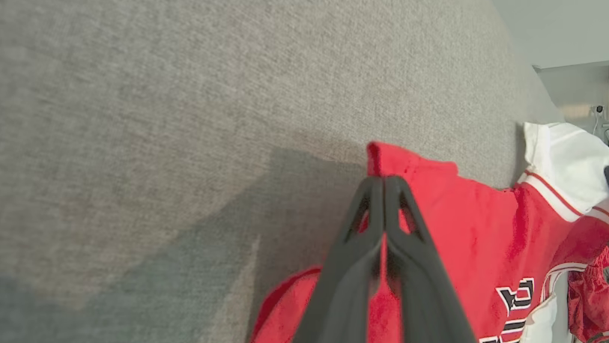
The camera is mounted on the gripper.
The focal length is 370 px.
Query: Tell me how far into the scene the surface at <512, 303> sits, measured from the camera.
Options: 17.2 cm | 26.3 cm | 11.3 cm
Result: 26.3 cm
Query: Does the surface at <97, 99> or the surface at <520, 159> sit farther from the camera?
Options: the surface at <520, 159> | the surface at <97, 99>
Result: the surface at <520, 159>
Query: What is the Euclidean distance between the surface at <377, 37> and the surface at <55, 323>?
Options: 2.4 cm | 8.4 cm | 15.7 cm | 4.5 cm
Result: 15.7 cm
Query: Identify the one closer to the camera: the surface at <377, 37> or the surface at <55, 323>.
Options: the surface at <377, 37> | the surface at <55, 323>
Result: the surface at <55, 323>
Query: How far does the camera sit from the surface at <113, 245>?
Options: 1.6 cm | 10.3 cm | 5.5 cm | 2.9 cm
Result: 10.3 cm
